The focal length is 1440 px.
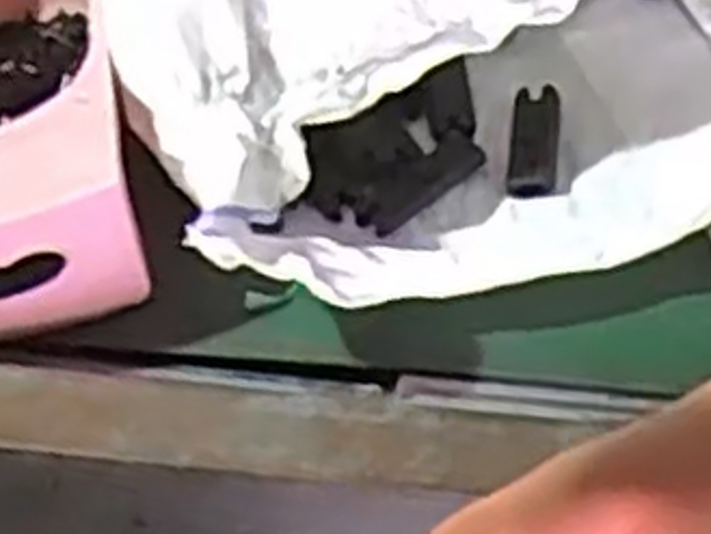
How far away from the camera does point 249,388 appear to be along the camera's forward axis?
28.48 inches

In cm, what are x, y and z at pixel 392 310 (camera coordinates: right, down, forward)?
(1.8, 2.1, 71.4)

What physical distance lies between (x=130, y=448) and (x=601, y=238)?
25.1 centimetres

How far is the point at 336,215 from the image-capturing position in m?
0.785

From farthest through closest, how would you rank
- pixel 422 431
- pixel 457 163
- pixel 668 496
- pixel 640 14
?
pixel 640 14
pixel 457 163
pixel 422 431
pixel 668 496

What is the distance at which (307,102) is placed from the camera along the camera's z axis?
2.376 feet

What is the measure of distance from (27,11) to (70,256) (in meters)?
0.287

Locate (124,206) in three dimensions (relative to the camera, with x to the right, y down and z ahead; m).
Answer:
(-0.109, -0.029, 0.687)

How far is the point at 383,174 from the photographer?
2.590 feet

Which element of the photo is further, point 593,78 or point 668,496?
point 593,78

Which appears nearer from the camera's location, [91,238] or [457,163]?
[91,238]

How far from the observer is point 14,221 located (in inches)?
26.55

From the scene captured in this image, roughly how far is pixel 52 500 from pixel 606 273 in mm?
290

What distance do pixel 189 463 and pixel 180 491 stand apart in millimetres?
21

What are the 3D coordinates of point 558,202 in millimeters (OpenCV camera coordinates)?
(109, -35, 772)

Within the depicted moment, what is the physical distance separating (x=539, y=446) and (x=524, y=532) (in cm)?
40.4

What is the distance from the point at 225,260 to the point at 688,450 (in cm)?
39.2

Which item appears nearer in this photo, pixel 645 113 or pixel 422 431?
pixel 422 431

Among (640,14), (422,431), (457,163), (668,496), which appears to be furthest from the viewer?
(640,14)

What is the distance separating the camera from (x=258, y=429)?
2.223 ft

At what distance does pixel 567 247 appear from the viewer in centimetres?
72.2

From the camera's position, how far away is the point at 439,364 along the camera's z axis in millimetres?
728

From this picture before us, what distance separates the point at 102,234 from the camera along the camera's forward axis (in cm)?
69.7
